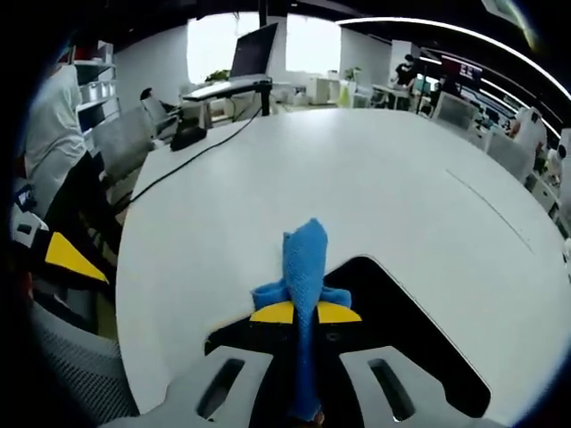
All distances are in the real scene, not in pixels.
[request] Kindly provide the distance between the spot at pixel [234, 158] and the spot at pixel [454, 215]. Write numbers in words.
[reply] thirty-seven centimetres
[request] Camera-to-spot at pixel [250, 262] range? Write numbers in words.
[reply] sixteen centimetres
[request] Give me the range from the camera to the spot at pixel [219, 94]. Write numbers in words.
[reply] forty-six centimetres
